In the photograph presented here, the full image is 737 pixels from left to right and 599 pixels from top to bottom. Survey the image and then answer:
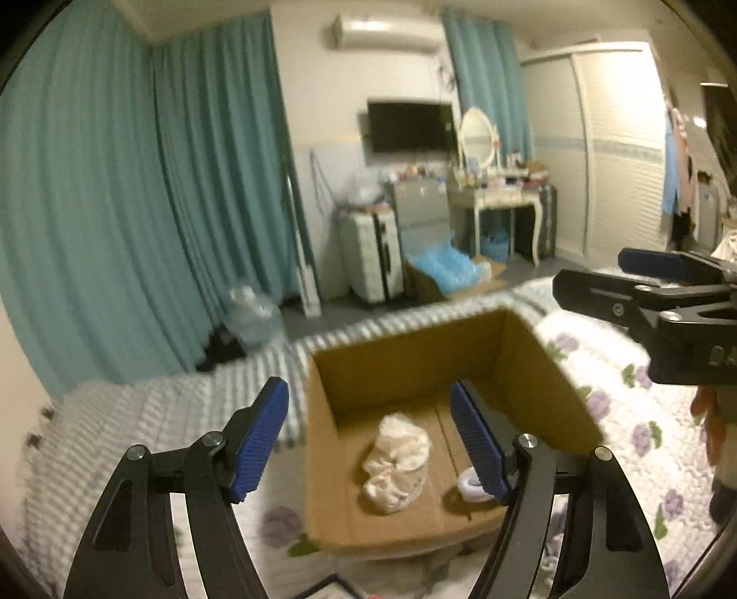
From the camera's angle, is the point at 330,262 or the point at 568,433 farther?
the point at 330,262

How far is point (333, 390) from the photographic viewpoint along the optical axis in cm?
29.9

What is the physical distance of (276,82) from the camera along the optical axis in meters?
1.427

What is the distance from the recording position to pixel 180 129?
1335mm

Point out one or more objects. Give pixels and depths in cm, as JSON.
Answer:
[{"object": "open cardboard box", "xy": [410, 350], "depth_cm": 28.8}]

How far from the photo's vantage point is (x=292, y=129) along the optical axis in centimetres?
161.7

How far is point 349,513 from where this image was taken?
22.7 centimetres

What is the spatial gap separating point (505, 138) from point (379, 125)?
121.5 cm

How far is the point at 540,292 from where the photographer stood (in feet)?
1.673

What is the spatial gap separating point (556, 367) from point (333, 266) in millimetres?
1955

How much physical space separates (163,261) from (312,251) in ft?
3.437

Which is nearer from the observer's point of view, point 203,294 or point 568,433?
point 568,433

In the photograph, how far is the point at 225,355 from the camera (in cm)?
156.5

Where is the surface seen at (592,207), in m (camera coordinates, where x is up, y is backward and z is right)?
(0.874, -1.743, 1.944)

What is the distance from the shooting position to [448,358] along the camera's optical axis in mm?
303

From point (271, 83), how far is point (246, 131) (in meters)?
0.399

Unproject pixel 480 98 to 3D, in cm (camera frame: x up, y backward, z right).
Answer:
(179.6, -178.7, 98.1)

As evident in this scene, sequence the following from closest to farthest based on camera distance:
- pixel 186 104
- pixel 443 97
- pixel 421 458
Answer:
pixel 421 458 → pixel 186 104 → pixel 443 97
